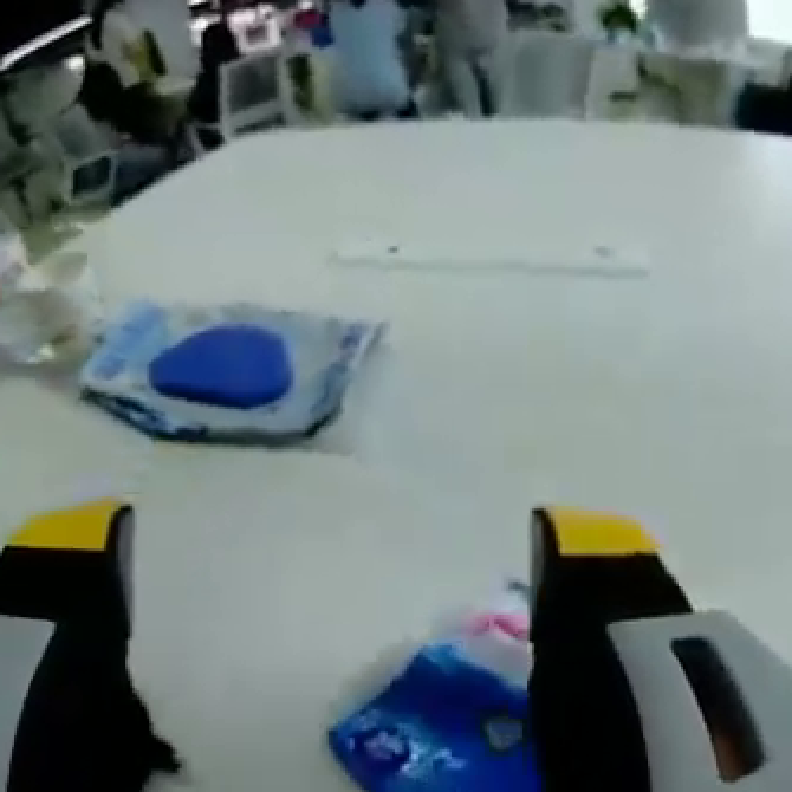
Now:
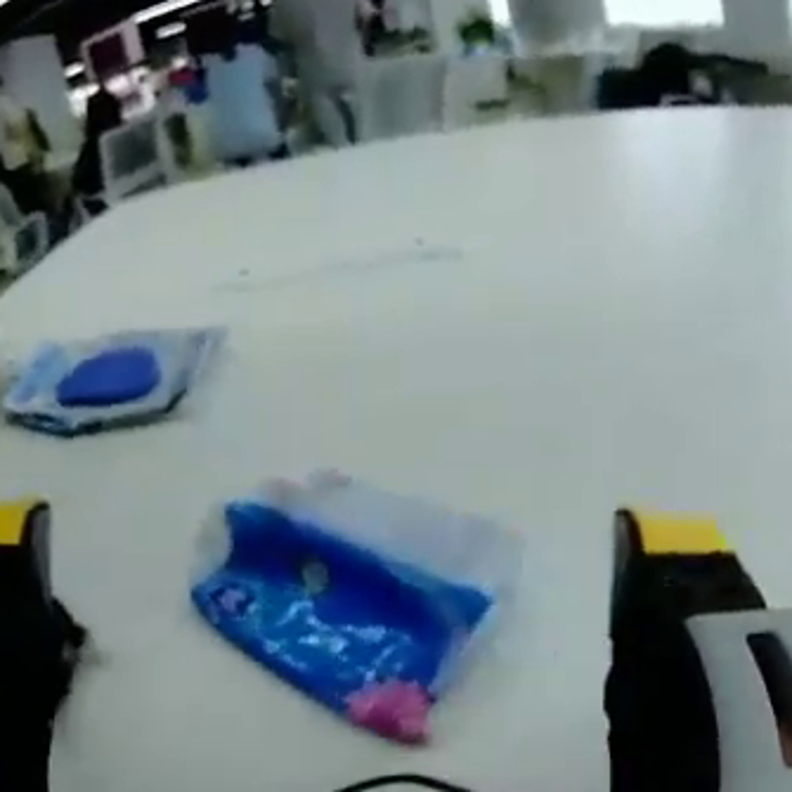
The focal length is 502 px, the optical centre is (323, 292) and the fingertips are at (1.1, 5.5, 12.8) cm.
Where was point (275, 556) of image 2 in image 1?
[456, 709]
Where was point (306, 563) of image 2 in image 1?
[493, 718]
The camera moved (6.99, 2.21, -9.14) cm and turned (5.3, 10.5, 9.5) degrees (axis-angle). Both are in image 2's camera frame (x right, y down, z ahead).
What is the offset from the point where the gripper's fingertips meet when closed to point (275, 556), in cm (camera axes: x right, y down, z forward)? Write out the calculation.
In image 1: (456, 709)
Lens distortion: too large to triangulate
Estimated depth ≈ 21.0 cm
Right of the camera ≈ -2.2 cm
Down from the camera ≈ 12.3 cm
Offset = (right, down, depth) - fingertips = (-2.2, 12.3, 21.0) - (1.1, 5.5, 12.8) = (-3.3, 6.8, 8.2) cm
Would the fingertips close on that exact spot? no
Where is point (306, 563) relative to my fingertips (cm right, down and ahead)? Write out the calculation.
In image 1: (493, 718)
Lens distortion: too large to triangulate
Estimated depth ≈ 20.4 cm
Right of the camera ≈ -0.8 cm
Down from the camera ≈ 12.3 cm
Offset = (right, down, depth) - fingertips = (-0.8, 12.3, 20.4) - (1.1, 5.5, 12.8) = (-1.9, 6.8, 7.6) cm
Would the fingertips close on that exact spot? no
